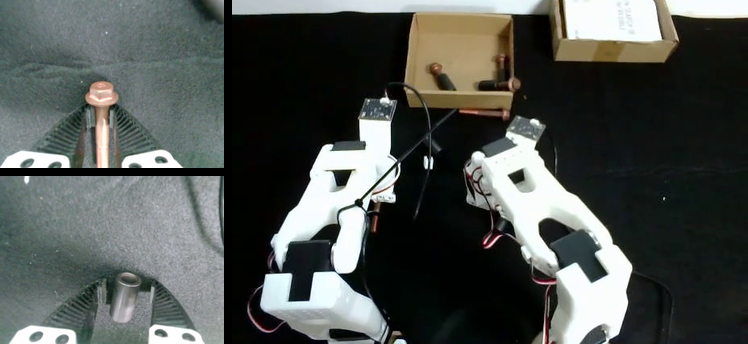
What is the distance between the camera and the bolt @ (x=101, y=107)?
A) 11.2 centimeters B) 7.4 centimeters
A
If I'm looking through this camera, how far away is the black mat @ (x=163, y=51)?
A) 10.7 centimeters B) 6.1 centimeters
A
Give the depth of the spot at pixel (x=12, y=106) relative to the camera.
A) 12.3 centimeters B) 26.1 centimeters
A
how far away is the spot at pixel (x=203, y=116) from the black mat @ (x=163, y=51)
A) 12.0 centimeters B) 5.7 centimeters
B
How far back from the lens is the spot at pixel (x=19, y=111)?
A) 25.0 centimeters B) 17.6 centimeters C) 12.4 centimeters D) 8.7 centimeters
C
